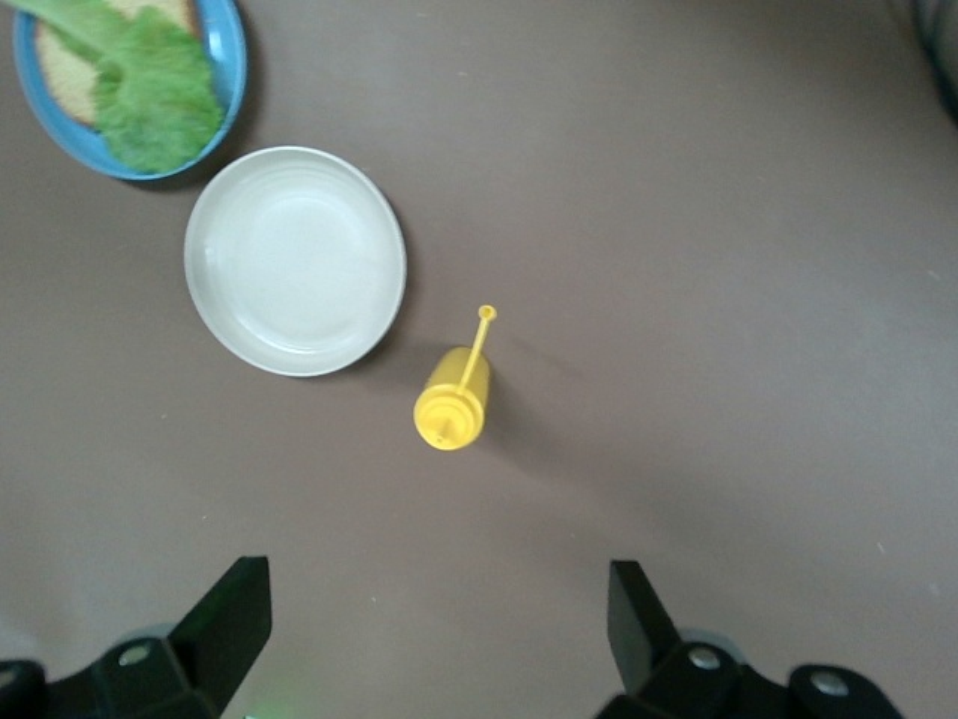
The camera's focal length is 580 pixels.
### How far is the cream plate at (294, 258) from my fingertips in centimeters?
The cream plate is located 42 centimeters from the end effector's fingertips.

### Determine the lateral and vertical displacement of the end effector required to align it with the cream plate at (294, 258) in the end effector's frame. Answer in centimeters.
The in-plane displacement from the gripper axis to the cream plate at (294, 258) amounts to 16 centimeters to the left and 11 centimeters up.

